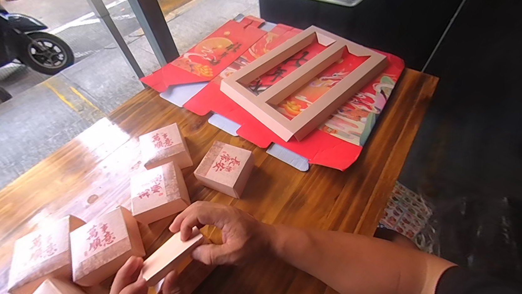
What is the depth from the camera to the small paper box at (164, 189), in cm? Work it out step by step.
Opposite edges: (130, 205), (186, 186)
Actual size parallel to the image plane ≈ 11.3 cm
Apparent size = √((186 − 130)² + (205 − 186)²) = 59 px
Focal length ≈ 220 px
Distance = focal length × actual size / apparent size = 220 × 11.3 / 59 = 42.1 cm
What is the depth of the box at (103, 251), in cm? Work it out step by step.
Opposite edges: (72, 265), (138, 227)
Actual size parallel to the image plane ≈ 13.0 cm
Apparent size = √((138 − 72)² + (265 − 227)²) = 76 px
Distance = focal length × actual size / apparent size = 220 × 13.0 / 76 = 37.6 cm
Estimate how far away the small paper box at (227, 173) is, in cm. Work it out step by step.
Opposite edges: (202, 158), (249, 177)
Actual size parallel to the image plane ≈ 10.2 cm
Apparent size = √((249 − 202)² + (177 − 158)²) = 51 px
Distance = focal length × actual size / apparent size = 220 × 10.2 / 51 = 44.0 cm
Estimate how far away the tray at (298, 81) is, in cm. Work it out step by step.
Opposite edges: (220, 89), (387, 62)
Actual size parallel to the image plane ≈ 47.1 cm
Apparent size = √((387 − 220)² + (89 − 62)²) = 169 px
Distance = focal length × actual size / apparent size = 220 × 47.1 / 169 = 61.3 cm
